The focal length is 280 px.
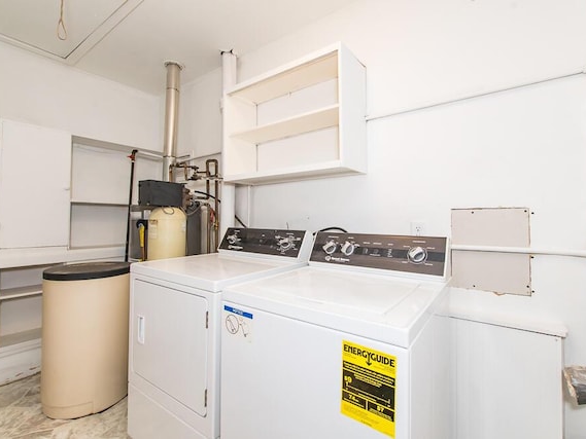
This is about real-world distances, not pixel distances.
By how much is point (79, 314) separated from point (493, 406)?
2246mm

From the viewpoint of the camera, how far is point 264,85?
1925 mm

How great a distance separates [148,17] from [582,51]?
96.9 inches

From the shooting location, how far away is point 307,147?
77.6 inches

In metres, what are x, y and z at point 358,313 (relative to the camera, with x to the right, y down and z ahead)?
(0.19, 0.27, 0.82)

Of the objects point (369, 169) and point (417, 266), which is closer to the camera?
point (417, 266)

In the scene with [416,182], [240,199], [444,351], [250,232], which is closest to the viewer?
[444,351]

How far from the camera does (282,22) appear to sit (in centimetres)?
199

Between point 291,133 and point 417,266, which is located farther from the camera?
point 291,133

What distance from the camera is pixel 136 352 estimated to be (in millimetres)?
1500

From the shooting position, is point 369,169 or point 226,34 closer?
point 369,169

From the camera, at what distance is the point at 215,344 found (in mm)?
1119

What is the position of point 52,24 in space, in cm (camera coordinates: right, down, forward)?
(-172, -140, 207)

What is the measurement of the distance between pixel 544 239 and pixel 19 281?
12.0 feet

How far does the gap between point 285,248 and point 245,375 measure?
76cm

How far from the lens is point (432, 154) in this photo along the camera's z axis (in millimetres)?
1483

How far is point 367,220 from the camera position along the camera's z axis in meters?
1.70

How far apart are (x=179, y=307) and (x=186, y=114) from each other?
230cm

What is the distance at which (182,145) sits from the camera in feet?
9.76

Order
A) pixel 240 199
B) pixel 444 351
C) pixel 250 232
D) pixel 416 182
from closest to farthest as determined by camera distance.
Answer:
pixel 444 351 → pixel 416 182 → pixel 250 232 → pixel 240 199

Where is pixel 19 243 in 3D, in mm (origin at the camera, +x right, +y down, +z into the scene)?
(-2032, 176, 2159)

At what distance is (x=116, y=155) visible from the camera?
3.03 m

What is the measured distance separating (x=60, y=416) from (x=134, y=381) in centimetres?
69
